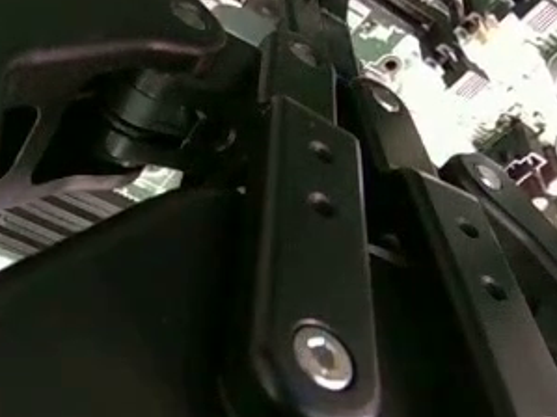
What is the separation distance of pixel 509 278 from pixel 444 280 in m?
0.01

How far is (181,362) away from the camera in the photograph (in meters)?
0.07

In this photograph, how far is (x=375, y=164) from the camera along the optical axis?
0.384ft

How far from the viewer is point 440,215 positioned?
104 mm

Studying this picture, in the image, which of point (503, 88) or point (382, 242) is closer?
point (382, 242)

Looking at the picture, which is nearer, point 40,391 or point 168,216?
point 40,391

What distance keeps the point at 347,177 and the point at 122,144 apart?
36mm

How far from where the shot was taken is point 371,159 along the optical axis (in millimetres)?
118

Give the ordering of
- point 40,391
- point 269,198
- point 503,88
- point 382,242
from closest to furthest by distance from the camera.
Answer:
point 40,391 → point 269,198 → point 382,242 → point 503,88

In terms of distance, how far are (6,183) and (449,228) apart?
60mm

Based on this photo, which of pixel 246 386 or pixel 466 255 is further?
pixel 466 255

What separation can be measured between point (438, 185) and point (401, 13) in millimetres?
65

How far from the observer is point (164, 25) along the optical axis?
0.11 metres

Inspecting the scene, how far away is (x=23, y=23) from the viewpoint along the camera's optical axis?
94mm

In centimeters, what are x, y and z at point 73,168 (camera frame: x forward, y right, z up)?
(10.7, -3.0, 0.6)

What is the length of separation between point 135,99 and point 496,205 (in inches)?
2.41

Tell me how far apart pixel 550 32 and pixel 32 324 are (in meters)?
0.14

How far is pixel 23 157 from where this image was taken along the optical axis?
9.9 cm

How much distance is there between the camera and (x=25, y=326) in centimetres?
6.6

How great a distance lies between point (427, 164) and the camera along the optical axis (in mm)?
126

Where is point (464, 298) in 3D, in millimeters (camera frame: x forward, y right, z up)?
(91, 22, -11)

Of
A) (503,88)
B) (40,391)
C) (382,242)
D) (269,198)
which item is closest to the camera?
(40,391)

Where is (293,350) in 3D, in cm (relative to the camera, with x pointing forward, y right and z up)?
(7.0, 0.1, -1.3)
